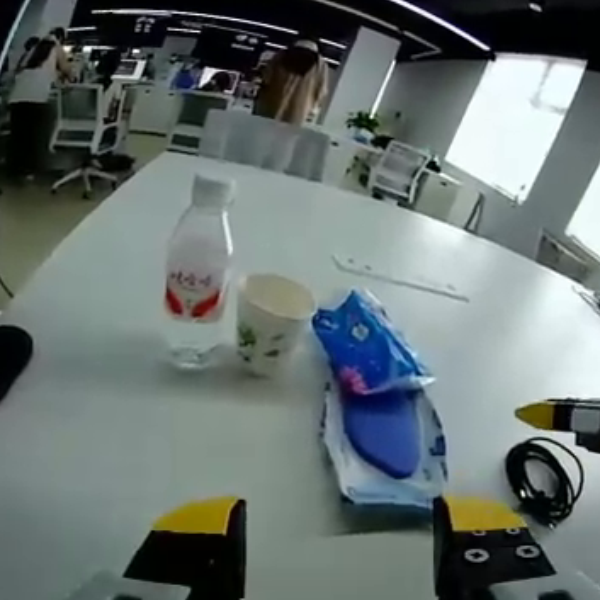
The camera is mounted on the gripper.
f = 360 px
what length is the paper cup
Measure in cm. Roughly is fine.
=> 9 centimeters
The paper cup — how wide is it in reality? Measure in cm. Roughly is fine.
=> 6 centimeters
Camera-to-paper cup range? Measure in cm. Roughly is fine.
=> 31 centimeters
